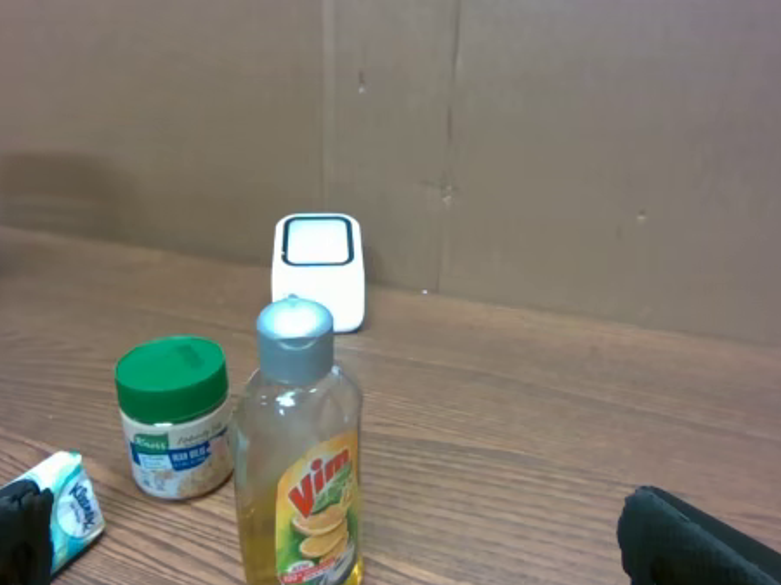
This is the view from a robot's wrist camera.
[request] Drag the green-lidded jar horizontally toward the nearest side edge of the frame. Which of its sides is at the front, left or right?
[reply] Left.
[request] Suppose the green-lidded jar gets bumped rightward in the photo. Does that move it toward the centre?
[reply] Yes.
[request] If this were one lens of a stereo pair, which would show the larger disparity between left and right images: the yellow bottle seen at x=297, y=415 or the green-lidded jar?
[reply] The yellow bottle.
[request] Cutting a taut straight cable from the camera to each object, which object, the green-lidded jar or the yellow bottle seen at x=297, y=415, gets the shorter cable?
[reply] The yellow bottle.
